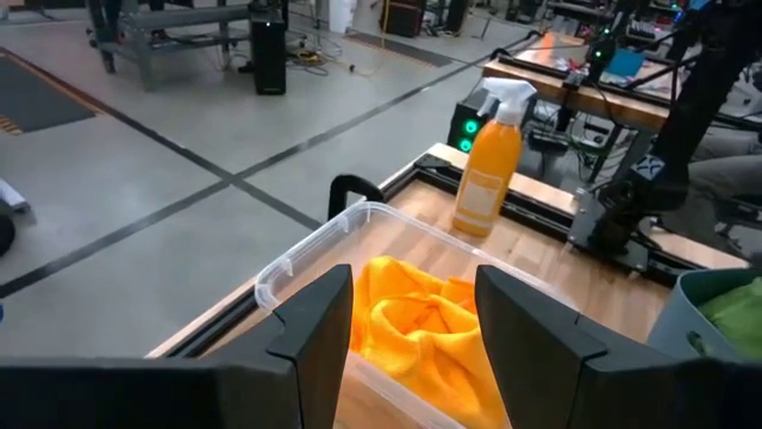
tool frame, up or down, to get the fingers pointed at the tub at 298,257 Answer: Down
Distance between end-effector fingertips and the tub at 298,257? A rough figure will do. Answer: Around 28 centimeters
